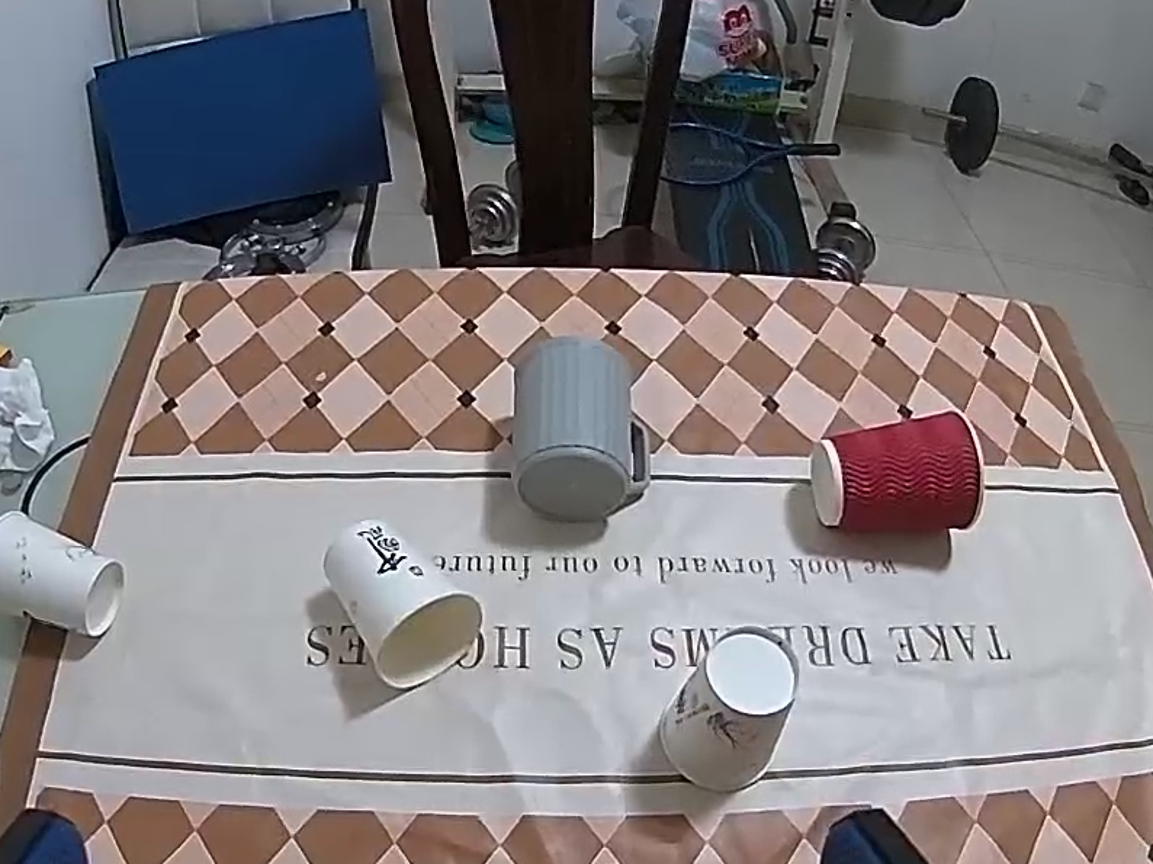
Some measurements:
### please estimate depth for the red ribbed cup located at x=905, y=478
Round it.
roughly 0.54 m

### Quick check: the white paper cup located at x=413, y=622 wider than 0.034 m? Yes or no?
yes

### how far the grey mug located at x=583, y=452 from the red ribbed cup located at x=905, y=478
Round it.
roughly 0.22 m

### Would the grey mug make it through a 0.2 m-wide passage? Yes or no?
yes

